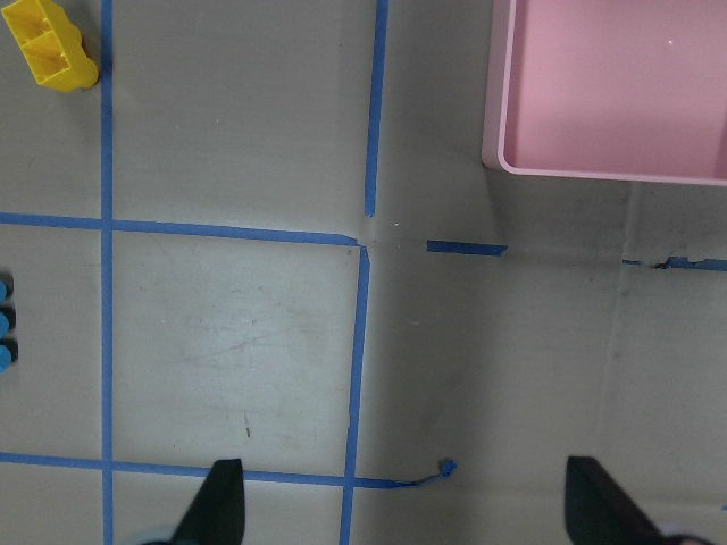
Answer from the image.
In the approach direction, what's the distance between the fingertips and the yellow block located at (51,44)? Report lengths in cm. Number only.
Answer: 28.7
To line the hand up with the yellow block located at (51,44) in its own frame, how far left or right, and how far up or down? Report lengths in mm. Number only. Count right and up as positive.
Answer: (-269, 212)
